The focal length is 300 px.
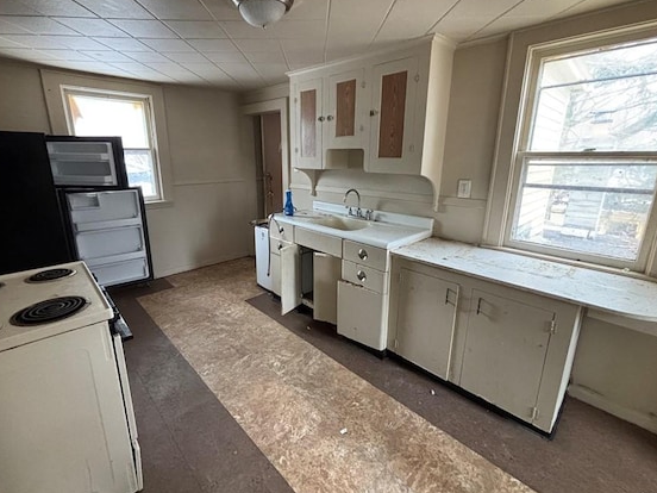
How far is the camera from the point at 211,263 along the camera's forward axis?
4.21 m

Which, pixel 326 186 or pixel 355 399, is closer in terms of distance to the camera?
pixel 355 399

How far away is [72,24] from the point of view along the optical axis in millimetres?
1667

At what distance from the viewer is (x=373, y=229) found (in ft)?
8.35

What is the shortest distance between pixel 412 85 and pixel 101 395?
2.44 meters

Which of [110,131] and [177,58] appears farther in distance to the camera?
[110,131]

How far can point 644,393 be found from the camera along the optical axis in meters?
1.85

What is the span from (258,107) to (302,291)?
7.92 feet

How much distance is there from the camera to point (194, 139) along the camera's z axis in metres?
3.69

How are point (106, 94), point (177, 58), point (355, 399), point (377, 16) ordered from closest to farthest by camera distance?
point (377, 16) < point (355, 399) < point (177, 58) < point (106, 94)

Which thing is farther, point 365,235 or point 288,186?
point 288,186

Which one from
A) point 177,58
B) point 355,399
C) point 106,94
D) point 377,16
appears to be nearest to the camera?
point 377,16

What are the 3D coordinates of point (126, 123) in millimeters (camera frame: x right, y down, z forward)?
(-2282, -1395, 3225)

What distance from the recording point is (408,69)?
6.78ft

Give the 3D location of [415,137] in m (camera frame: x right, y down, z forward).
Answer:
(0.61, -0.77, 2.13)

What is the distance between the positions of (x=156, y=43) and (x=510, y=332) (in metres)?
2.94

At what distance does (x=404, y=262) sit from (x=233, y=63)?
2234 mm

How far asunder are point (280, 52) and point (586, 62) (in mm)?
1983

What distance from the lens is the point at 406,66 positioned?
2071mm

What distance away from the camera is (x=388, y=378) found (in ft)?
7.16

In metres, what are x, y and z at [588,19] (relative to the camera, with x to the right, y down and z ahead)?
(1.43, -1.26, 1.69)

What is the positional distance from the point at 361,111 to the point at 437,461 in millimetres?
2295

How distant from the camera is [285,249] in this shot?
260cm
